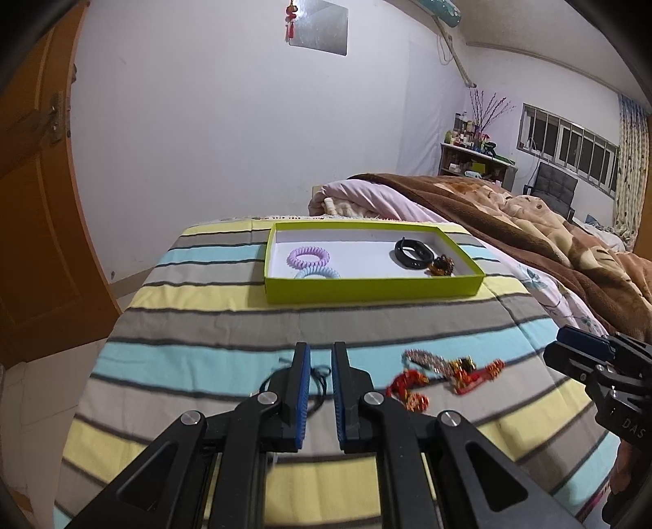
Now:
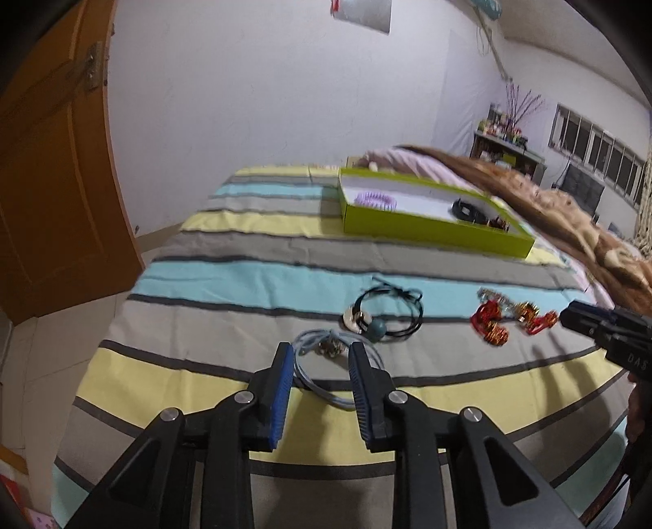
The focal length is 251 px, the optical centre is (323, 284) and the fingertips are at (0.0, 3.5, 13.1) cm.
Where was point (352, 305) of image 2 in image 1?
[260, 387]
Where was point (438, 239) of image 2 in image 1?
[368, 296]
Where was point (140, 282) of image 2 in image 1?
[98, 362]
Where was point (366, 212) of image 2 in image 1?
[285, 283]
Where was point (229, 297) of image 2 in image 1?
[162, 380]
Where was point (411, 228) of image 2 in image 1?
[335, 291]
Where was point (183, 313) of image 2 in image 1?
[129, 393]
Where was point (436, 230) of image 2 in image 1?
[363, 288]
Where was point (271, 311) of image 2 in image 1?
[192, 394]
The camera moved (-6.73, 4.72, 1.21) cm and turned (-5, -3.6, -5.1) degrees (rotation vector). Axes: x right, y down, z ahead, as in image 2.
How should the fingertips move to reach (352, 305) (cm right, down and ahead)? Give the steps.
Same point in image 1: (260, 387)
Lens distortion: too large to triangulate
Depth ≈ 18.3 cm
Right of the camera = (x - centre x) × depth / focal length = (352 - 323) × 18.3 / 251 = 2.1 cm
Down from the camera = (y - centre y) × depth / focal length = (305 - 284) × 18.3 / 251 = 1.5 cm
Offset = (right, down, depth) - fingertips = (2.1, 1.5, 18.3) - (0.0, 3.5, 13.1) = (2.1, -2.0, 5.2) cm
Between the fingers? no
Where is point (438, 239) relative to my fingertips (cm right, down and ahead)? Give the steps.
Same point in image 1: (368, 296)
Lens distortion: too large to triangulate
Depth ≈ 26.2 cm
Right of the camera ≈ 13.2 cm
Down from the camera ≈ -5.2 cm
Offset = (right, down, depth) - fingertips = (13.2, -5.2, 26.2) - (0.0, 3.5, 13.1) = (13.2, -8.7, 13.1) cm
Between the fingers? no
